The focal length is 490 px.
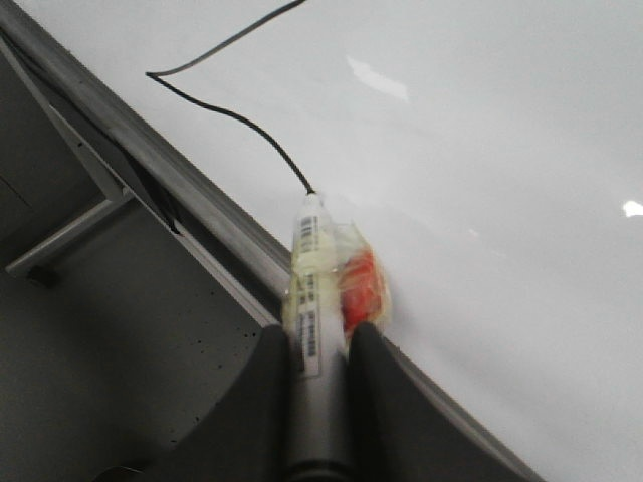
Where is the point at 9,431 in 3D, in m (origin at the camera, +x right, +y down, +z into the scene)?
(-0.674, 0.428, 1.054)

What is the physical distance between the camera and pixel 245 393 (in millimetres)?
84

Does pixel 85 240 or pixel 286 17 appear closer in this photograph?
pixel 286 17

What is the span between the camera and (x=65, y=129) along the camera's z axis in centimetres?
105.6

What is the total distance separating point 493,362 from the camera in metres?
0.17

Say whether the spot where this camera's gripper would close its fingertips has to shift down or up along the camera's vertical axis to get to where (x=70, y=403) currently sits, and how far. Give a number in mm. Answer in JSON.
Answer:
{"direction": "down", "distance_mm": 343}

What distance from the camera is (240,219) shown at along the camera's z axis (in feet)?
0.74

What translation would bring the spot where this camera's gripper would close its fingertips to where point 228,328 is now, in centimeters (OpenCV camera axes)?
(-22.5, 19.6, 102.4)

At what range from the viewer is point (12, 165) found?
1078 millimetres

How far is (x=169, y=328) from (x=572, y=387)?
1.11 meters

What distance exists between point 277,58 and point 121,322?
3.649 ft

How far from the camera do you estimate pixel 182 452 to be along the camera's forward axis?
0.07 metres

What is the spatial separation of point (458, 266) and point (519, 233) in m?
0.02

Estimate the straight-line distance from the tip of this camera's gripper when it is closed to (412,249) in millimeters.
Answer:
74

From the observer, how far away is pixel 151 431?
1.02 m

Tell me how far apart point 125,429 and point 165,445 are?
0.10 metres

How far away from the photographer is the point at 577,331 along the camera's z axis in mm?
151

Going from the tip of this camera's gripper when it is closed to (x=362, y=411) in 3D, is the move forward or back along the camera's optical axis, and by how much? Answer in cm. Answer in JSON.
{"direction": "back", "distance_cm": 3.1}

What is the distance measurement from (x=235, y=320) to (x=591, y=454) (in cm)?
104.9

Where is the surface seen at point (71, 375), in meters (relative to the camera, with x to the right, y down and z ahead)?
(-0.569, 0.324, 1.113)

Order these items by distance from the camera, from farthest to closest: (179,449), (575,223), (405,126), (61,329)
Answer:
(61,329), (405,126), (575,223), (179,449)

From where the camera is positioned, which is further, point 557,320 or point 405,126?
point 405,126

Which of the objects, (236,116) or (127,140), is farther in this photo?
(127,140)

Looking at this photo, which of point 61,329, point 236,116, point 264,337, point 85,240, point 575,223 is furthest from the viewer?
point 85,240

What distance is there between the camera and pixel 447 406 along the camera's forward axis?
0.18 m

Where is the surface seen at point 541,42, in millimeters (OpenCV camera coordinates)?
(64, -56, 148)

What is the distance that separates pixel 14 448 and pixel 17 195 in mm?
550
